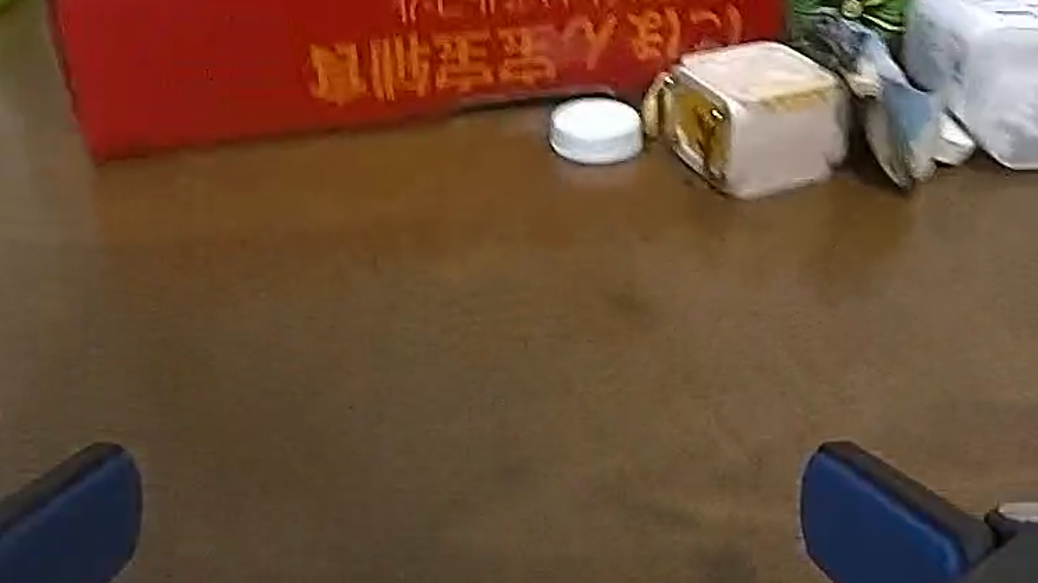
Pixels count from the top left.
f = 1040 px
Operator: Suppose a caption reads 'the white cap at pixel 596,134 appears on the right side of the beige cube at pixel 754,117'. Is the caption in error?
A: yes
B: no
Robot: A
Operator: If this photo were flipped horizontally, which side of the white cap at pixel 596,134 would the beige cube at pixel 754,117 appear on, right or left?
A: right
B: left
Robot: B
